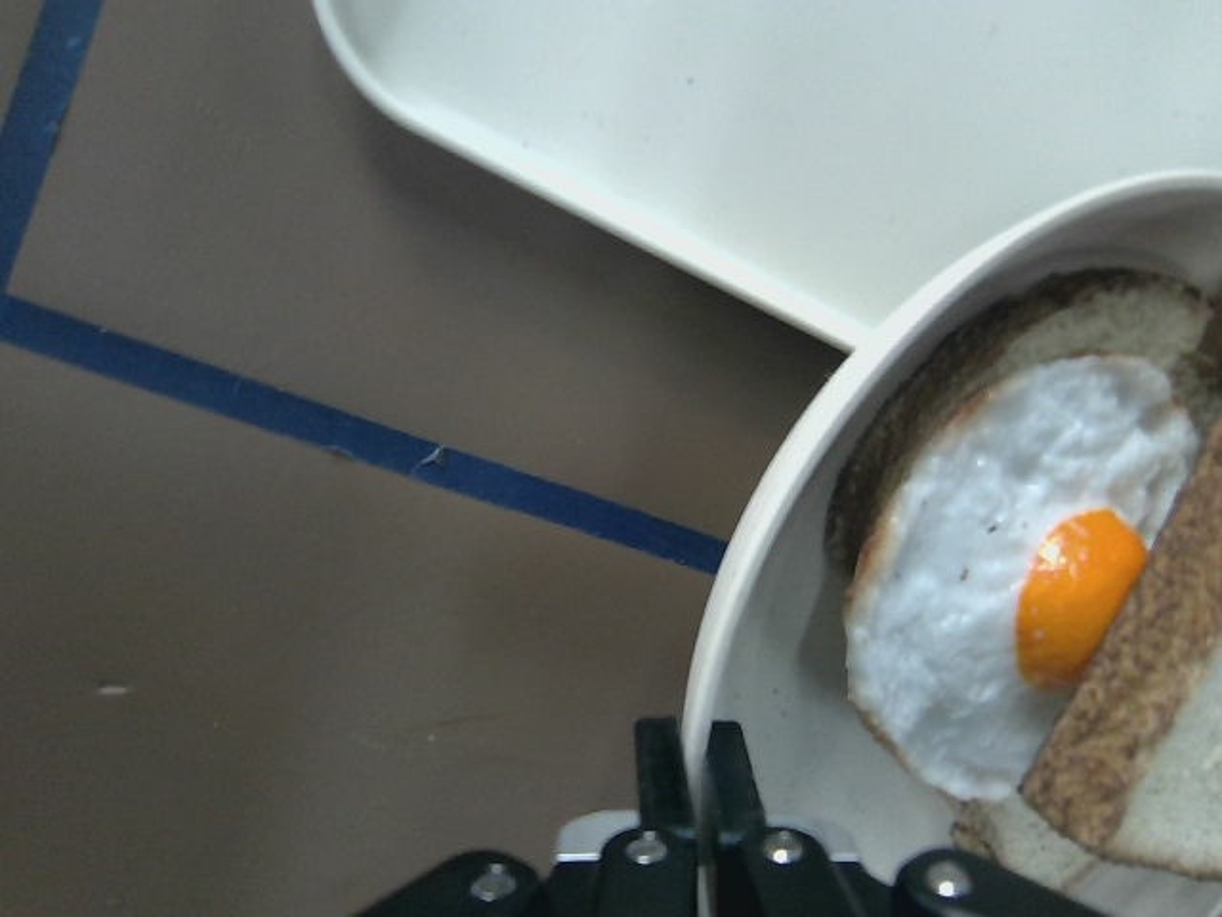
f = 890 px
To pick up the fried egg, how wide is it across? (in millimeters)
43 mm, roughly.
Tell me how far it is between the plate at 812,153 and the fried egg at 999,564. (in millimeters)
Looks like 123 mm.
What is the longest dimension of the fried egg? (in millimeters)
Approximately 78 mm.
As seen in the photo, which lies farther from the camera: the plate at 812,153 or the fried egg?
Farther: the plate
